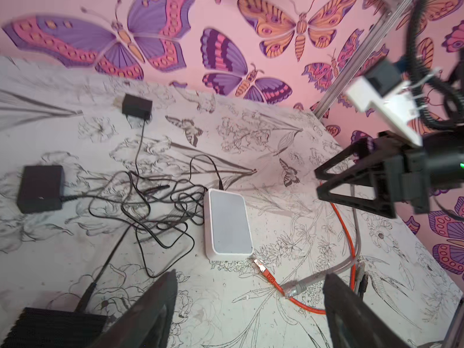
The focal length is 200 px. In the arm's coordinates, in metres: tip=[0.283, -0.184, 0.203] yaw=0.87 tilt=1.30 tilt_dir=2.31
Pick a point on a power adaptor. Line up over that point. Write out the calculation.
Power adaptor: pixel (41, 191)
Spot straight below the gripper: (174, 347)
Error right in the picture ~ -0.186 m
Error up in the picture ~ 0.120 m
Picture right, in the arm's axes = (cos(yaw), sin(yaw)) = (cos(0.87), sin(0.87)) = (0.645, 0.764)
Picture up, in the arm's axes = (-sin(yaw), cos(yaw)) = (-0.764, 0.645)
Move = error right * picture right + error up * picture up = -0.186 * (0.645, 0.764) + 0.120 * (-0.764, 0.645) = (-0.212, -0.065) m
Target = tip + move = (0.283, -0.184) + (-0.212, -0.065) = (0.071, -0.249) m
Distance to move = sqrt((-0.212)**2 + (-0.065)**2) = 0.222 m
Lined up already (within 0.02 m)? 0.222 >= 0.02, so no
